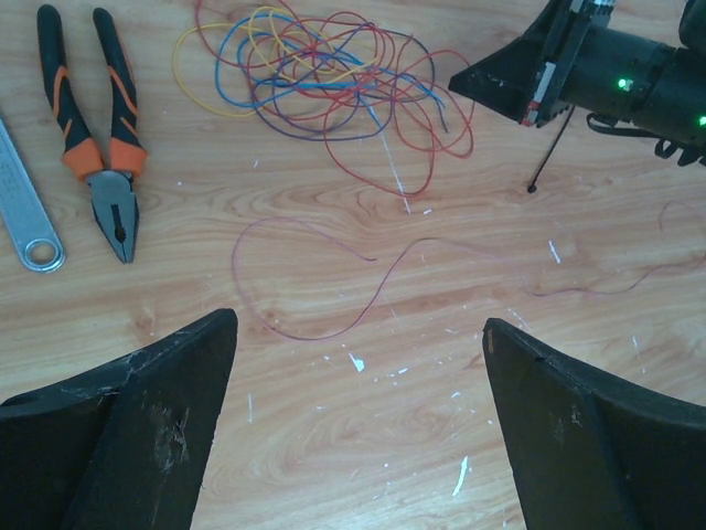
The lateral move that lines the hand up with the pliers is 18.1 centimetres left.
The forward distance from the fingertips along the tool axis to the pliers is 15.2 centimetres.
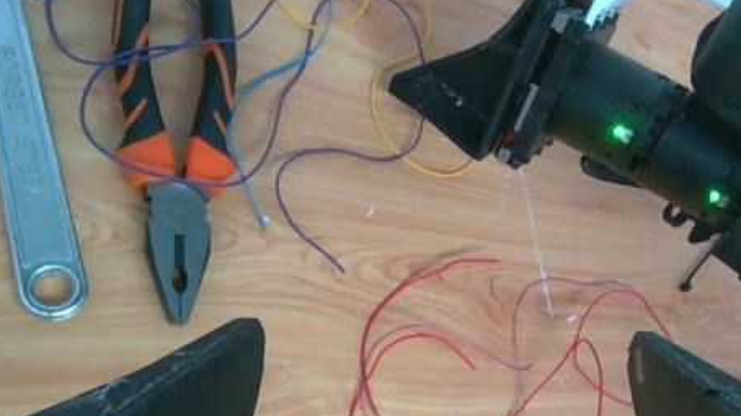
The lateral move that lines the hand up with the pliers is 13.0 centimetres left.
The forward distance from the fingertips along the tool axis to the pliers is 12.1 centimetres.
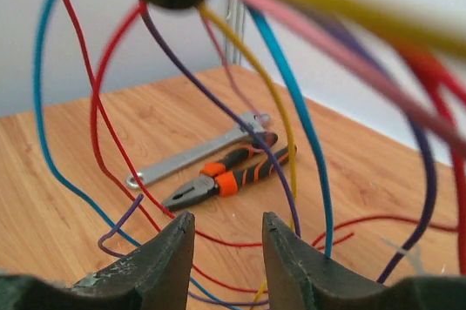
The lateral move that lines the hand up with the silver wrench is 8.8 centimetres left.
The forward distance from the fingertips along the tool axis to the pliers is 16.0 centimetres.
